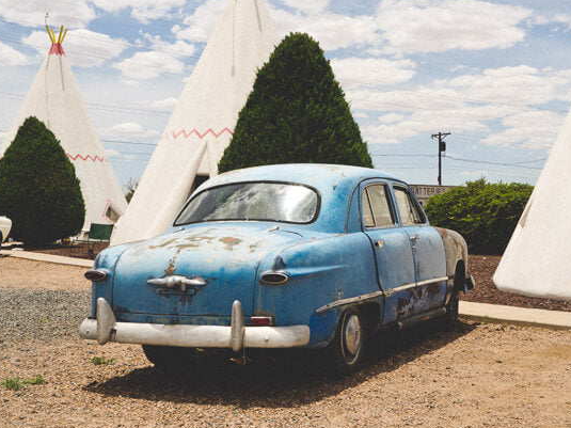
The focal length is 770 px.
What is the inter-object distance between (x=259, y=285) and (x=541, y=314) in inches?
171

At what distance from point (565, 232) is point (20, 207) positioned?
1388 cm

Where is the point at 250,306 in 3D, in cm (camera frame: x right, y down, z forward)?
(-21, 56, 477)

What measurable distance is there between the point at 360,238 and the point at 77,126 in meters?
20.4

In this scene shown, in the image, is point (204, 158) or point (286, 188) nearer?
point (286, 188)

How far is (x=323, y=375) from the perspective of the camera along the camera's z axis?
18.3 feet

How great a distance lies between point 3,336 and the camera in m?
7.25

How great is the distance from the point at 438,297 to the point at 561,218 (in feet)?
9.70

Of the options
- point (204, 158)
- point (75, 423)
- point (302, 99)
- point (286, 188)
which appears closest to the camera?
point (75, 423)

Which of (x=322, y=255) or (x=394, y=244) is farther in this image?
(x=394, y=244)

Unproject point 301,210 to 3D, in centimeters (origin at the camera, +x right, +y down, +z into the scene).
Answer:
(12, -3, 556)

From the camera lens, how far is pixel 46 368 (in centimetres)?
599

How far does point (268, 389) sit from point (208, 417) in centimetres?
73

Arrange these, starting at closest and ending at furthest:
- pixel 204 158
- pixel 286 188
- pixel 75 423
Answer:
pixel 75 423
pixel 286 188
pixel 204 158

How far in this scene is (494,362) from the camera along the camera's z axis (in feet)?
19.8

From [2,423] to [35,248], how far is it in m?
15.7

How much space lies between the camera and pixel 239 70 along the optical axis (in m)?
17.0

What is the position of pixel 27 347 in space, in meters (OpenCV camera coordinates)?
(-2.16, 1.11, 6.79)

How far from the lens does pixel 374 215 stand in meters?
6.12

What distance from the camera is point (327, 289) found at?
16.7 ft

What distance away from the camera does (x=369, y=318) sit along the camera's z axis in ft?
18.9

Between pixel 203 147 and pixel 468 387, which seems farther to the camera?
pixel 203 147

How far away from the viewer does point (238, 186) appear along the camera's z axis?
238 inches
